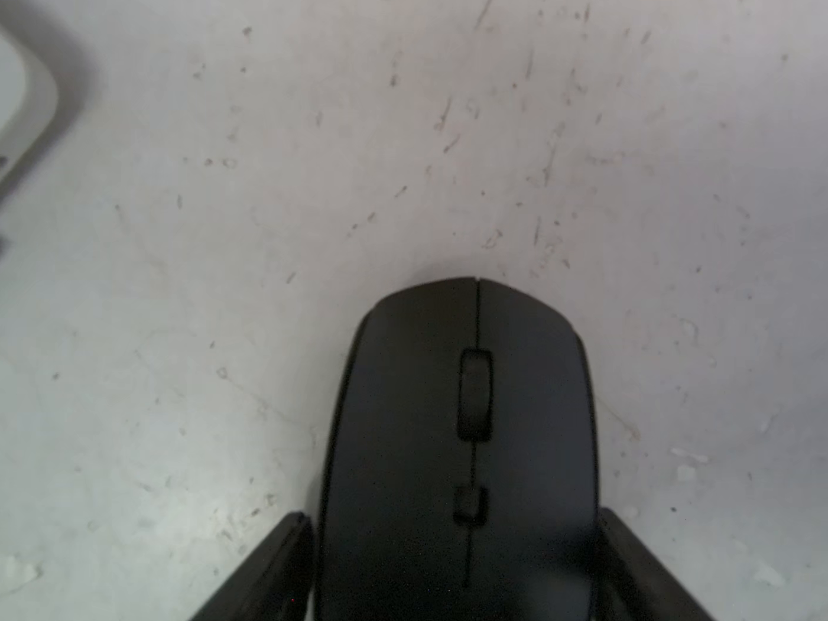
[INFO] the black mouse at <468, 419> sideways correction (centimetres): 0.4 right
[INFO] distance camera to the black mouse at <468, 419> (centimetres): 8.1
